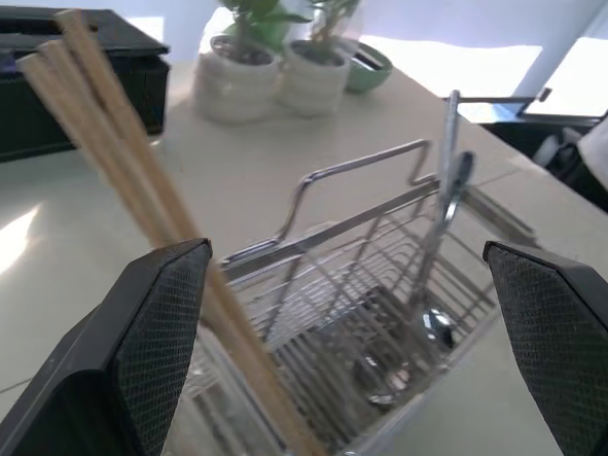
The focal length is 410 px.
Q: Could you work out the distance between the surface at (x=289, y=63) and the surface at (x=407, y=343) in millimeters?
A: 405 mm
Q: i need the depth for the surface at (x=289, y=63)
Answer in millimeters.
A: 535 mm
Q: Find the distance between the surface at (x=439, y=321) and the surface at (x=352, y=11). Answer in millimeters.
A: 441 mm
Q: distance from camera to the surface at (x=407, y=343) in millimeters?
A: 275 mm
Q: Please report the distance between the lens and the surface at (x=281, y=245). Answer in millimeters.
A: 175 mm
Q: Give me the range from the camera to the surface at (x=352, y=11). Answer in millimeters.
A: 532 mm
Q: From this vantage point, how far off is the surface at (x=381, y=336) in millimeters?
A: 290 mm
